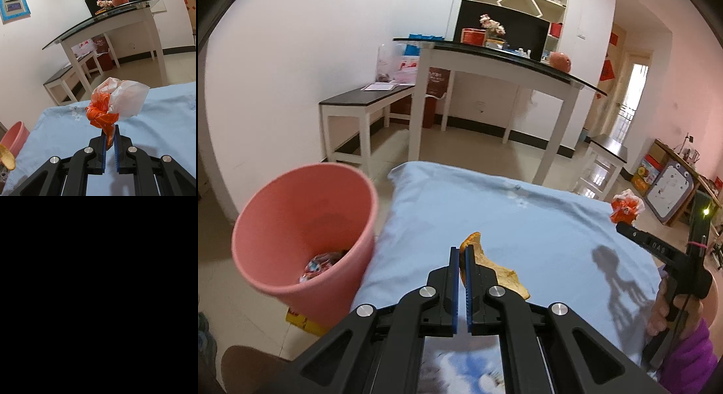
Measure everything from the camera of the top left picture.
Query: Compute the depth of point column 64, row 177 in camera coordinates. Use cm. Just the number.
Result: 6.3
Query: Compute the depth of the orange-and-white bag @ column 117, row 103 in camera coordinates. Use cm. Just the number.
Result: 9.2
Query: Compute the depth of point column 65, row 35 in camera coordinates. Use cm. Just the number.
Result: 62.1
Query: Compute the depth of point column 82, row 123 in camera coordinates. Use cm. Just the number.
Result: 26.5
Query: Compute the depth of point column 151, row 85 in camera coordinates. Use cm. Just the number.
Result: 107.8
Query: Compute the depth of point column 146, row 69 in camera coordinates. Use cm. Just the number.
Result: 139.6
